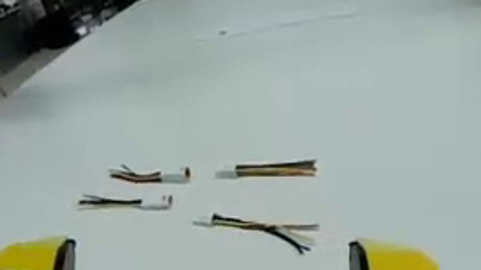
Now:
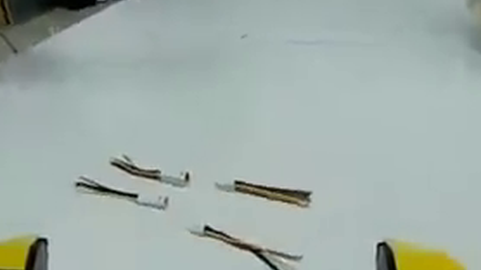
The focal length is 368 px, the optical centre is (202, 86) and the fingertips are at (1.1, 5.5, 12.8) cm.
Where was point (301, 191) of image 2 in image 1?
[305, 161]
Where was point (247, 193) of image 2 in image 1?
[250, 176]
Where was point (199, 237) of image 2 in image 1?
[209, 228]
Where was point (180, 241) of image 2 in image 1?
[190, 235]
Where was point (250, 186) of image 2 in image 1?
[251, 167]
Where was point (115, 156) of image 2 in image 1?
[114, 168]
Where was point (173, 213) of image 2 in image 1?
[179, 210]
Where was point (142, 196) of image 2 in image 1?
[146, 200]
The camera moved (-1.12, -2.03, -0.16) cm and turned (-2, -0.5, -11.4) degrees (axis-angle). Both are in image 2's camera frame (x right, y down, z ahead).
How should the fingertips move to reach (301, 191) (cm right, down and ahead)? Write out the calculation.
Match in image 1: (305, 161)
Lens distortion: too large to triangulate
Estimated depth ≈ 29.5 cm
Right of the camera ≈ 8.4 cm
Down from the camera ≈ 8.9 cm
From the fingertips = (right, down, depth) − fingertips = (8.4, 8.9, 29.5) − (1.1, 5.5, 12.8) = (7.3, 3.4, 16.7) cm
Between the fingers? no
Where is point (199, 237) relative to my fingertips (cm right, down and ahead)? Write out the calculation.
Match in image 1: (209, 228)
Lens distortion: too large to triangulate
Estimated depth ≈ 26.4 cm
Right of the camera ≈ -0.2 cm
Down from the camera ≈ 11.6 cm
From the fingertips = (right, down, depth) − fingertips = (-0.2, 11.6, 26.4) − (1.1, 5.5, 12.8) = (-1.3, 6.1, 13.6) cm
Between the fingers? no
